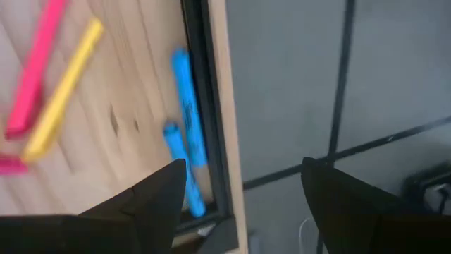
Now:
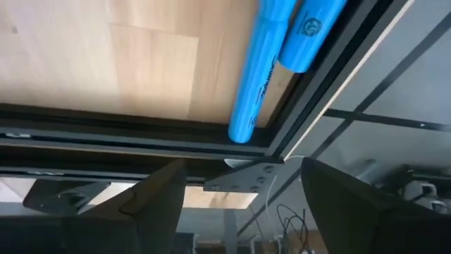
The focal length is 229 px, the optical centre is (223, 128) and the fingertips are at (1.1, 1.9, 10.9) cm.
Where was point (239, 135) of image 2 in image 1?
[198, 211]
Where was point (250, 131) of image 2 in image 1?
[203, 205]
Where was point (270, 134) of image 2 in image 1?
[216, 202]
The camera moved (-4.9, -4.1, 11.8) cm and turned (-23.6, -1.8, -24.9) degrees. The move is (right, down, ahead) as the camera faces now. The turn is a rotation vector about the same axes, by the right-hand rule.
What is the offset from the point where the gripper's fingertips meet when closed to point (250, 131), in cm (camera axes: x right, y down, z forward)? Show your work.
Same point in image 1: (203, 205)
Lens distortion: small
Without the rotation = (203, 205) rotated by (23.6, 1.8, 24.9) degrees = (201, 97)
Disparity in x = 201 - 250 = -49 px
Pixels from centre = 201 - 223 = -22 px
Depth = (focal length × move right - pixels from centre × move ahead) / disparity = (229 × (-4.9) - (-22) × 11.8) / (-49) = (-1122.1 - (-259.6)) / (-49) = -862.5 / (-49) = 17.6 cm
Right of the camera = (x - centre x) × depth / focal length = (250 - 223) × 17.6 / 229 = 2.1 cm
Down from the camera = (y - centre y) × depth / focal length = (131 - 128) × 17.6 / 229 = 0.2 cm
From the fingertips = (right, down, depth) - fingertips = (2.1, 0.2, 17.6) - (1.1, 1.9, 10.9) = (1.0, -1.7, 6.7) cm
Between the fingers? no
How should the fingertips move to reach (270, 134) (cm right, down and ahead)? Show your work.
Same point in image 1: (216, 202)
Lens distortion: small
Without the rotation = (216, 202) rotated by (23.6, 1.8, 24.9) degrees = (214, 100)
Disparity in x = 214 - 270 = -56 px
Pixels from centre = 214 - 223 = -9 px
Depth = (focal length × move right - pixels from centre × move ahead) / disparity = (229 × (-4.9) - (-9) × 11.8) / (-56) = (-1122.1 - (-106.2)) / (-56) = -1015.9 / (-56) = 18.1 cm
Right of the camera = (x - centre x) × depth / focal length = (270 - 223) × 18.1 / 229 = 3.7 cm
Down from the camera = (y - centre y) × depth / focal length = (134 - 128) × 18.1 / 229 = 0.5 cm
From the fingertips = (right, down, depth) - fingertips = (3.7, 0.5, 18.1) - (1.1, 1.9, 10.9) = (2.6, -1.4, 7.2) cm
Between the fingers? no
